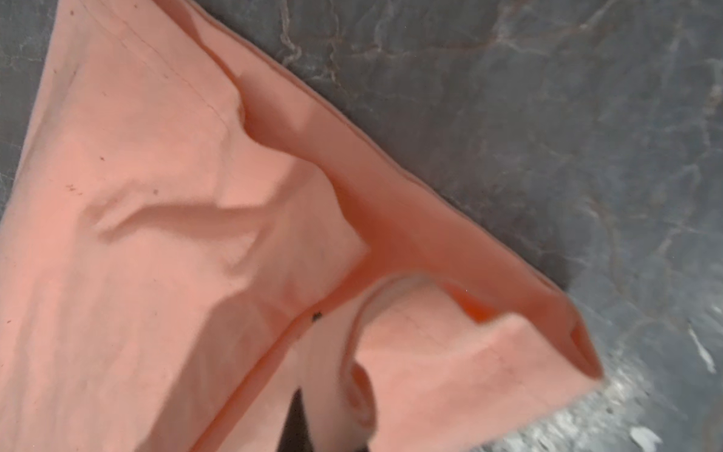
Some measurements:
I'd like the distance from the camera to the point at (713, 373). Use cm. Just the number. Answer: 13.2
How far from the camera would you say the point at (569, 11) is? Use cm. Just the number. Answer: 11.0
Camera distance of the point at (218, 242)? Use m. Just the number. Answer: 0.157
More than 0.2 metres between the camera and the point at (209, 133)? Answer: no
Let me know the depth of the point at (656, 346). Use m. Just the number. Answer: 0.134
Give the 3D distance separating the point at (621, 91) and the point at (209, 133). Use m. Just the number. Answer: 0.131
